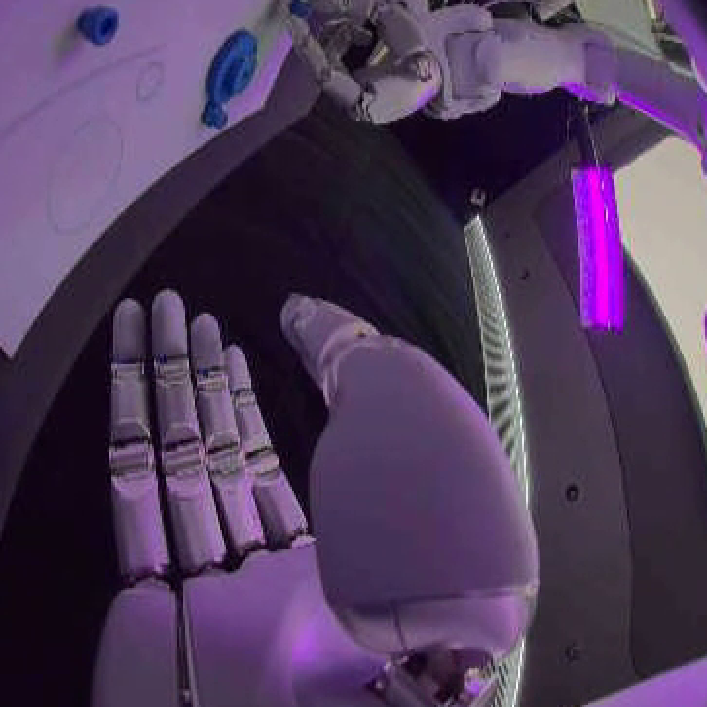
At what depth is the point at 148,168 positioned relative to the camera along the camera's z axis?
0.158m

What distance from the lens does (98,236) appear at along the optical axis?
0.437 feet

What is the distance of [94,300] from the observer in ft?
0.552

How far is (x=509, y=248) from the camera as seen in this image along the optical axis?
89.42 inches

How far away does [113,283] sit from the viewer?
193mm

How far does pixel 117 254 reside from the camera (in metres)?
0.178

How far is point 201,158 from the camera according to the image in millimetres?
249

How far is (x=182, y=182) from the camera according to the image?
23.5 centimetres

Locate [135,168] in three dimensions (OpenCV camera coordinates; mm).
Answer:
(-161, -122, 140)

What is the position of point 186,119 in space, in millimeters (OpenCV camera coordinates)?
(-137, -170, 167)

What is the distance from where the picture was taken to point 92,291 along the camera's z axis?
158mm
